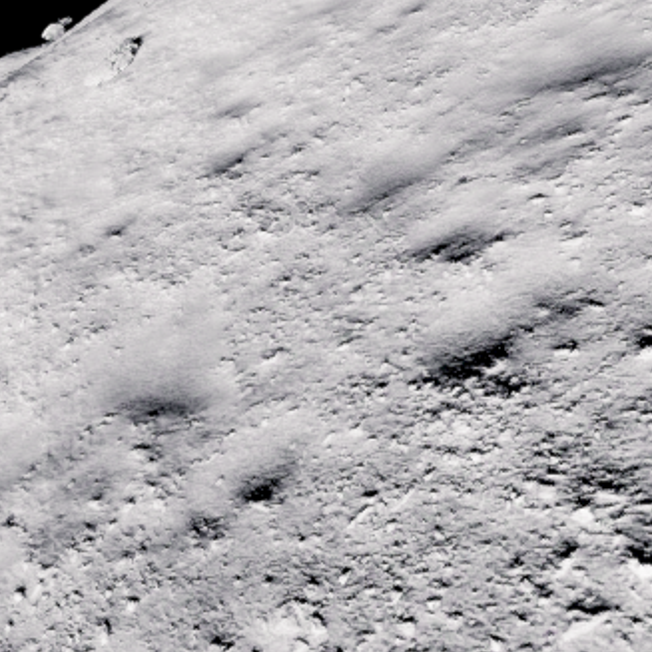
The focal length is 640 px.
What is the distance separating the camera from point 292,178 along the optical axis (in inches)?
241

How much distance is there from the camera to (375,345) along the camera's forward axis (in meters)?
4.04

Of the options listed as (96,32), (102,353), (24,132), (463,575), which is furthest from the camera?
(96,32)

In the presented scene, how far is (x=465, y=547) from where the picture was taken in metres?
2.85

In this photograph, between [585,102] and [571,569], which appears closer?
[571,569]

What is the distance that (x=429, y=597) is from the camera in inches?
108

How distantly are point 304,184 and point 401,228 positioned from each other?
1536mm

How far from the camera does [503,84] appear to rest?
5622mm

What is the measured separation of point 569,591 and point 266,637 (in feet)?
4.39

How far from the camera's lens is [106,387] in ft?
16.8

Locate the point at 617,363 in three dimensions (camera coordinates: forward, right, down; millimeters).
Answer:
(3140, 1374, 180)

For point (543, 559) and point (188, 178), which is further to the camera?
point (188, 178)

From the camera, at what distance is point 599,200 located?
399cm

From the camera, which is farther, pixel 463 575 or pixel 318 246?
pixel 318 246

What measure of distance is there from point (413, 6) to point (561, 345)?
538 cm

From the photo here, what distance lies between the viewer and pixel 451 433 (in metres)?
3.31

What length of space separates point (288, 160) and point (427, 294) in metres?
2.84

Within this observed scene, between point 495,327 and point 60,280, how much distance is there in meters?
4.71

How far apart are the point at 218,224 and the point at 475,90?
104 inches

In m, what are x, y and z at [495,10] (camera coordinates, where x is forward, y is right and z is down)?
(6.51, 1.67, -3.15)

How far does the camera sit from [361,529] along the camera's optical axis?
314cm

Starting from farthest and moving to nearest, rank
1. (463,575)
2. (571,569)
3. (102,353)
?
(102,353) > (463,575) > (571,569)

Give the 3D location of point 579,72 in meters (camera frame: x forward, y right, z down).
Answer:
(5.15, 1.97, -1.99)
